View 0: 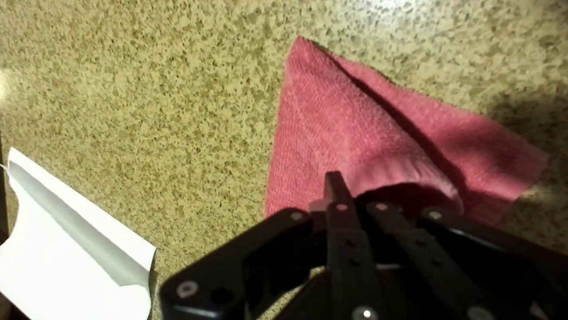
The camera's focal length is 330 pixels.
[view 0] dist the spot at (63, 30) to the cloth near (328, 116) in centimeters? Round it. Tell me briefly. Best guess: 30 cm.
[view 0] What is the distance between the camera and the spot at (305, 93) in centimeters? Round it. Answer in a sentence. It's 20 cm away.
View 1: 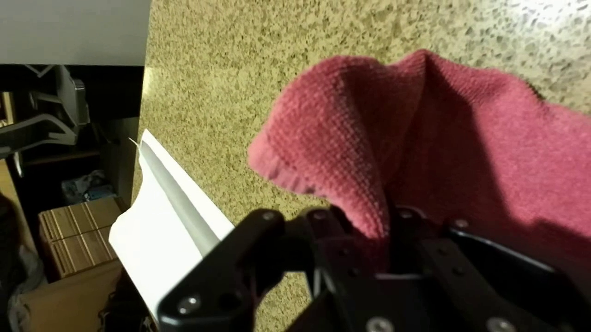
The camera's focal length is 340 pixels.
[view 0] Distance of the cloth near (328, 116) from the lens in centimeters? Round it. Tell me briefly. 19 cm, roughly.
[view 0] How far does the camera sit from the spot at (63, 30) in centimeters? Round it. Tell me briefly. 33 cm.
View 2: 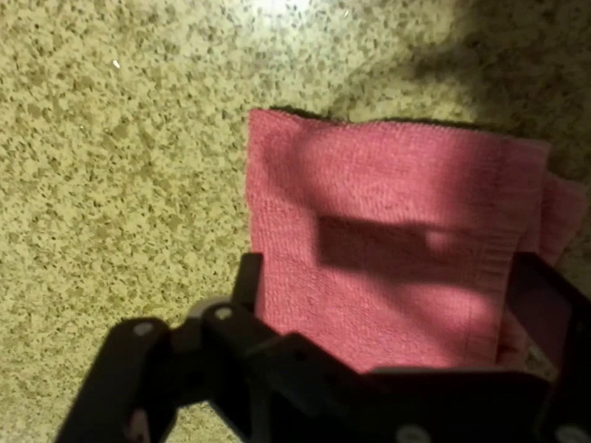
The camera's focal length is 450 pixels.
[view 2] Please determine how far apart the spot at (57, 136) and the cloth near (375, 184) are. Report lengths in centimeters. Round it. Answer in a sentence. I'd say 17 cm.
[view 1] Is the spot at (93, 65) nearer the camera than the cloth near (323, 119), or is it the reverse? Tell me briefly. the cloth near (323, 119)
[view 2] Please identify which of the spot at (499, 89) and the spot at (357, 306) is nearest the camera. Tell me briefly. Closer: the spot at (499, 89)
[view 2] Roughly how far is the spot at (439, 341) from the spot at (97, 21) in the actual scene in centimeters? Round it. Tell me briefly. roughly 22 cm
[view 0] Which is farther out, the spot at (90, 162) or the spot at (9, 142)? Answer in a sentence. The spot at (9, 142) is farther.
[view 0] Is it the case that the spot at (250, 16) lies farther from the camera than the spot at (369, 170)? yes
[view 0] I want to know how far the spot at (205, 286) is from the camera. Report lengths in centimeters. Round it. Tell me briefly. Depth: 9 cm.
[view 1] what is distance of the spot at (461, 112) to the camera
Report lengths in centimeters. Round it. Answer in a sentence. That's 18 cm.
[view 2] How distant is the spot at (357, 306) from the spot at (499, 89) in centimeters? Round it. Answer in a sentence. I get 12 cm.
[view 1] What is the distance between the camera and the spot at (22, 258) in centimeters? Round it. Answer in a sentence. The depth is 274 cm.
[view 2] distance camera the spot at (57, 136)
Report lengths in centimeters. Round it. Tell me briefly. 24 cm.
